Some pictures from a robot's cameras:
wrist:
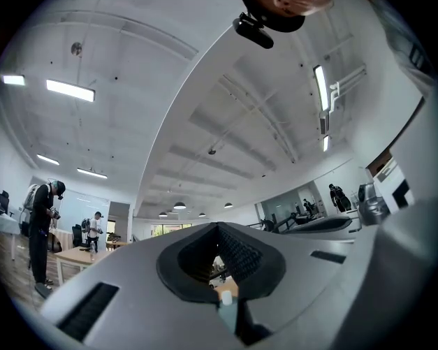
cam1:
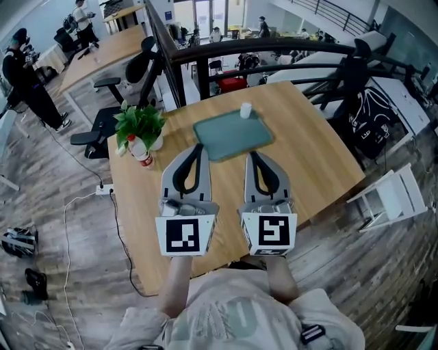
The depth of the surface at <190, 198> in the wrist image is 7.15 meters.
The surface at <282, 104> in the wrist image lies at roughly 2.16 meters from the camera.
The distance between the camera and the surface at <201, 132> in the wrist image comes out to 2.98 meters.
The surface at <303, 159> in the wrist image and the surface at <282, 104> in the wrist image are 3.88 meters apart.
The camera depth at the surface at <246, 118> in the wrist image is 2.63 meters.
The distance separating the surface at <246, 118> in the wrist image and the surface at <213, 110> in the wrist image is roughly 0.95 meters.
